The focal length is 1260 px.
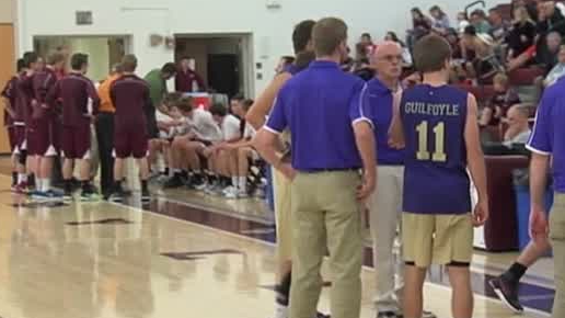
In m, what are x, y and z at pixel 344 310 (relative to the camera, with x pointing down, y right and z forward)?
(0.72, 0.29, 5.98)

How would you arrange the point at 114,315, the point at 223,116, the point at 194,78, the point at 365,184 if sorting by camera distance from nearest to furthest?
the point at 365,184 → the point at 114,315 → the point at 223,116 → the point at 194,78

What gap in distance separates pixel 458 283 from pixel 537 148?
0.88 m

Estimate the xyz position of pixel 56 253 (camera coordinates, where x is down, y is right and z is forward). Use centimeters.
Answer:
(81, -192, 1082)

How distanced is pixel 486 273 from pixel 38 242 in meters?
4.45

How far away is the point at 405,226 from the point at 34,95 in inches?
393

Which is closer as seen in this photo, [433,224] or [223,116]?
[433,224]

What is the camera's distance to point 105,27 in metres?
23.5

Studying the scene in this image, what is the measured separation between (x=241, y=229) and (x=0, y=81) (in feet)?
42.7

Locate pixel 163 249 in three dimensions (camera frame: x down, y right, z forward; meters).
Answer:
(0.78, -1.03, 11.00)

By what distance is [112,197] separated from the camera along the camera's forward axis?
1544cm

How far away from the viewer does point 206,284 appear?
9.10 metres

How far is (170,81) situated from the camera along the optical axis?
21.3m

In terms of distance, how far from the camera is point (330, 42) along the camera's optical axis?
19.9 feet

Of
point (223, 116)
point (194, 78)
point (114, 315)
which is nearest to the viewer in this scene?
point (114, 315)

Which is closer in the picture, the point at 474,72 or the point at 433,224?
the point at 433,224

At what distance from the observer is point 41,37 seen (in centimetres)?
2349

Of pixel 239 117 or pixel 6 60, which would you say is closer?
pixel 239 117

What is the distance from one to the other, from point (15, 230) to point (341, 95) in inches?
283

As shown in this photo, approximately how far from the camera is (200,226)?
41.4 ft

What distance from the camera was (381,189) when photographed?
7063 millimetres

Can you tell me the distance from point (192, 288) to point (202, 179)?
7.81 m

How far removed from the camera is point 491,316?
7.54 meters
